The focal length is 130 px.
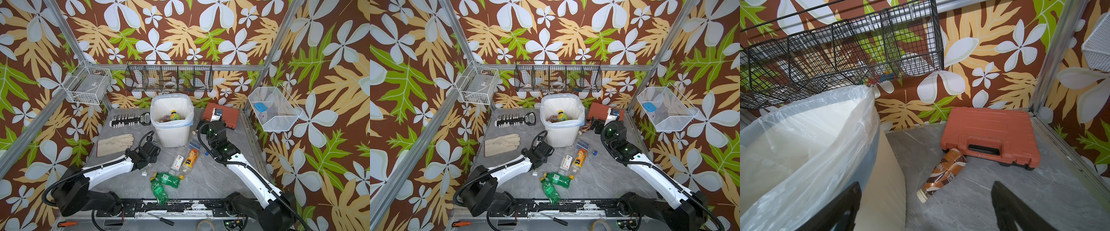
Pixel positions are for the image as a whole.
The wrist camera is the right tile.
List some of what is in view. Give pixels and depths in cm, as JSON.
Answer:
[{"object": "bag", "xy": [820, 129], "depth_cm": 30.1}, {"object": "brown bottle", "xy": [944, 174], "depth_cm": 35.2}]

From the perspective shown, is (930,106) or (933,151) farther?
(930,106)

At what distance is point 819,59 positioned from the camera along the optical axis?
427 mm

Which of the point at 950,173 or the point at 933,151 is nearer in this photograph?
the point at 950,173

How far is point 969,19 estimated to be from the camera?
370mm

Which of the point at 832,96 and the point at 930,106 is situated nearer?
the point at 832,96

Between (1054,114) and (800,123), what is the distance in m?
0.776

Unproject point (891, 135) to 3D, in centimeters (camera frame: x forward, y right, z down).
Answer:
(58.1, -14.7, 8.6)

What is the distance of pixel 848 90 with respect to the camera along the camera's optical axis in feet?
0.886

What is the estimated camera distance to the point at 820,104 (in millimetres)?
280

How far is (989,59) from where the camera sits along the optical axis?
43.7cm

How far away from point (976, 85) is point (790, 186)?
0.520m

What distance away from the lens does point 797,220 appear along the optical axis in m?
0.100

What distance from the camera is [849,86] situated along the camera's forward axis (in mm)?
271

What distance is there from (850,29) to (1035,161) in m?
0.580

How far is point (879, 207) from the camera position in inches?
8.13

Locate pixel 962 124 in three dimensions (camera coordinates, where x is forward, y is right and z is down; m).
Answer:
(0.459, 0.134, 0.031)

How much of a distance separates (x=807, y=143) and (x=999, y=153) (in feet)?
1.700
